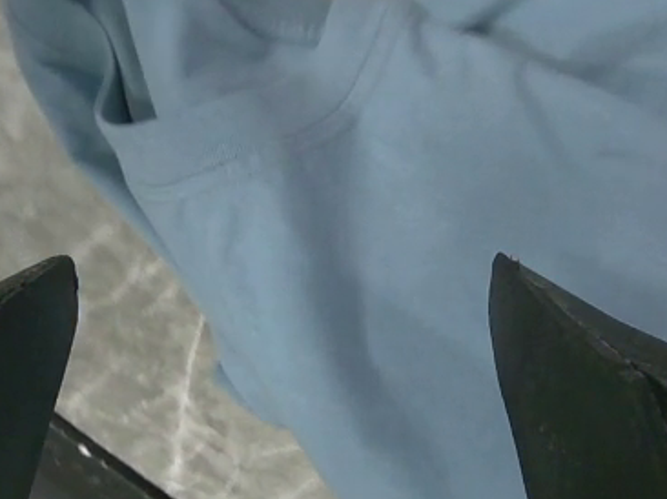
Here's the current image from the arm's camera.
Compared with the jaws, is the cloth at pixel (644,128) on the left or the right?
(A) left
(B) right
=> (B) right
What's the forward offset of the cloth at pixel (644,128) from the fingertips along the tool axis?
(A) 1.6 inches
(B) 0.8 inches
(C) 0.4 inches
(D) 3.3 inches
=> (D) 3.3 inches
